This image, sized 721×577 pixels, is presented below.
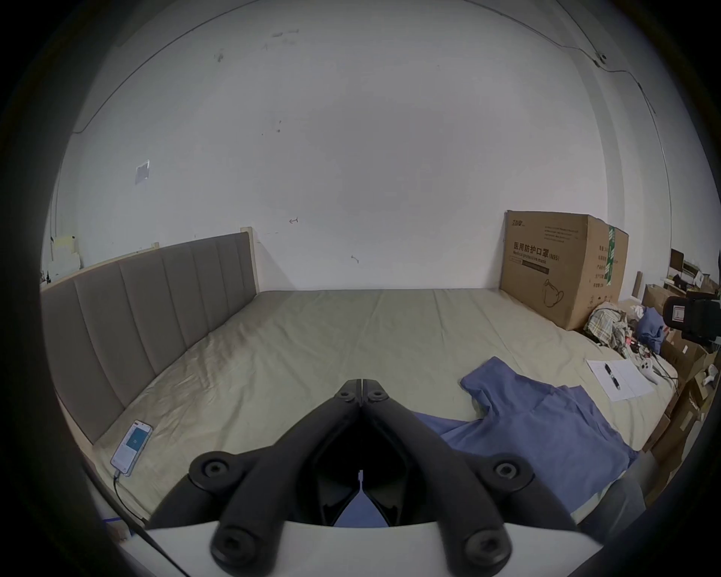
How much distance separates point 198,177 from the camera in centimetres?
98.3

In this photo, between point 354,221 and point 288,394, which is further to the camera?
point 354,221

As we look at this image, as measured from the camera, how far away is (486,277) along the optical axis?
1.178 m

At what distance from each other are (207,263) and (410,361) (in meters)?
0.817

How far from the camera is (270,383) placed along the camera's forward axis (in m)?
0.459

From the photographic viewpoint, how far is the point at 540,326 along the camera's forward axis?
674mm

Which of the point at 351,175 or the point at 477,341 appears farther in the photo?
the point at 351,175

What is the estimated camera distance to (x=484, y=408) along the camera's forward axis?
363mm

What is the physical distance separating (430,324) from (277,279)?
2.902ft

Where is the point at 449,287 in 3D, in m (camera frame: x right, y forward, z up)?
(0.529, 1.200, 0.007)

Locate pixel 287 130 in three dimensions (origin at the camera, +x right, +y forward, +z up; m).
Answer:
(-0.410, 0.923, 0.884)

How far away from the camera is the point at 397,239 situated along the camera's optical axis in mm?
1118

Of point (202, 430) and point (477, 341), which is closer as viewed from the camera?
point (202, 430)

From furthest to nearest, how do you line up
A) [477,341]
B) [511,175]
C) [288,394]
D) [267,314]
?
[511,175], [267,314], [477,341], [288,394]

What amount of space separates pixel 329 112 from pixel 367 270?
92.9 cm

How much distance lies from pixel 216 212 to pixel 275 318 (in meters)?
0.836

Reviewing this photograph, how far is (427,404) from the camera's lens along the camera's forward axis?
0.401 meters

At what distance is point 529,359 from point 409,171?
3.328ft

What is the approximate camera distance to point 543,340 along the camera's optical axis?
1.879ft

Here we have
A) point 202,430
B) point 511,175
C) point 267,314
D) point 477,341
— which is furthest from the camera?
point 511,175

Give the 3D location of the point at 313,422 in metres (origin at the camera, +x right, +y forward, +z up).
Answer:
(-0.018, 0.069, -0.050)

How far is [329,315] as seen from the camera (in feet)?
2.783

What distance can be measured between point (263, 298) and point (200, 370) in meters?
0.632
